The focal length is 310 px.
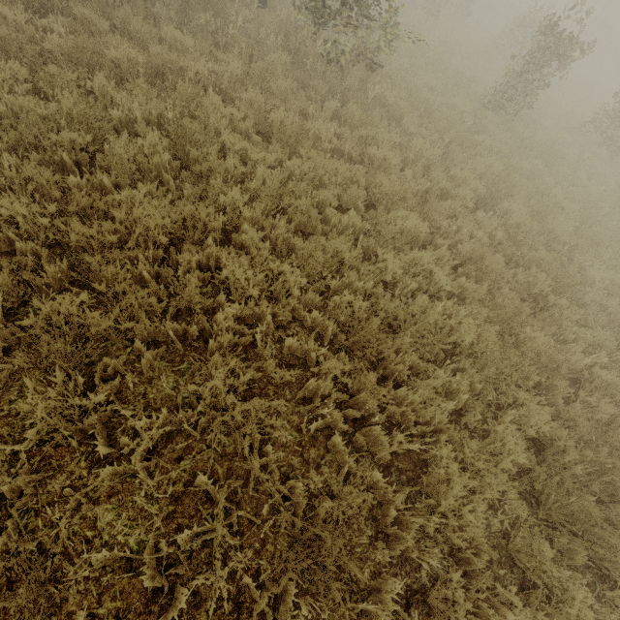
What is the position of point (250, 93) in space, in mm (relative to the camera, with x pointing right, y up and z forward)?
(-1170, 4251, 6086)

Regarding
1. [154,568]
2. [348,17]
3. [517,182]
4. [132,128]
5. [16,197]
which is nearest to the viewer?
[154,568]

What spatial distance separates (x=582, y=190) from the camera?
30.1 feet

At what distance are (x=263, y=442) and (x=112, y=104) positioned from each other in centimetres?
559

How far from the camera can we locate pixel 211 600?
2.35m

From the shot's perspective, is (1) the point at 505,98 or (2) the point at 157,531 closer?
(2) the point at 157,531

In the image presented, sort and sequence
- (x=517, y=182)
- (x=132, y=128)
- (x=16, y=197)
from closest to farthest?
(x=16, y=197), (x=132, y=128), (x=517, y=182)

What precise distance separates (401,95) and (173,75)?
21.6 feet

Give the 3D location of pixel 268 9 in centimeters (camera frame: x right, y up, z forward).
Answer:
(-125, 914, 942)

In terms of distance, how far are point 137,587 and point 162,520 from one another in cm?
41

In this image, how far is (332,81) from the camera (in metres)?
7.63

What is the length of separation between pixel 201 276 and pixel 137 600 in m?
2.90

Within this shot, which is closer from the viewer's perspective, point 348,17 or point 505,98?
point 348,17

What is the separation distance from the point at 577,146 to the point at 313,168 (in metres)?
13.1

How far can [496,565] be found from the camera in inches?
123

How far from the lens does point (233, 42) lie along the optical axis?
735cm

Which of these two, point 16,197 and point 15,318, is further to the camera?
point 16,197

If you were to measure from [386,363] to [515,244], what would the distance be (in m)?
4.86

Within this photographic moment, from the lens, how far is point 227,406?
2.87 m

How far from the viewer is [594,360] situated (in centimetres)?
473

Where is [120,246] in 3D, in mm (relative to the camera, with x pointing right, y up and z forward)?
(-2309, 774, 3779)

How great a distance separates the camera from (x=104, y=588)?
7.25ft

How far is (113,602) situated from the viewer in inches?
86.2
